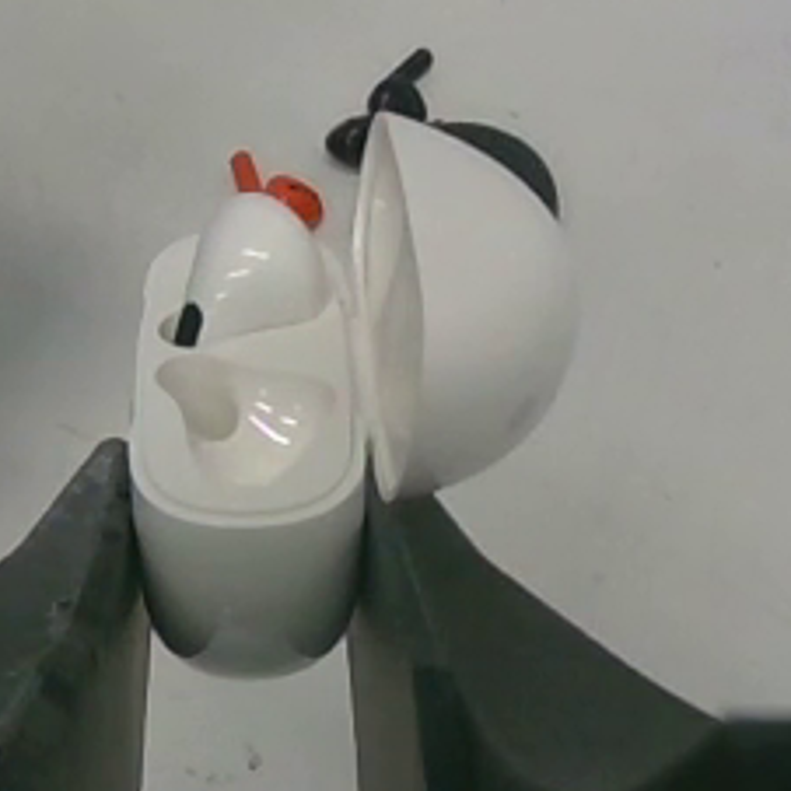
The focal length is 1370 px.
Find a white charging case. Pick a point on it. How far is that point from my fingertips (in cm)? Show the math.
Where the fingertips would meet: pixel (254, 476), depth ≈ 14.9 cm
White charging case: pixel (407, 365), depth ≈ 11.0 cm
Ahead = object depth - fingertip depth = 11.0 - 14.9 = -3.9 cm
Right of the fingertips ≈ 1.3 cm
Down from the fingertips ≈ -1.3 cm
Distance = √(ahead² + right² + down²) = √((-3.9)² + 1.3² + (-1.3)²) = 4.3 cm
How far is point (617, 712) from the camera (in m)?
0.079
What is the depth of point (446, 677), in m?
0.086
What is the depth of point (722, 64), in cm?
37.3
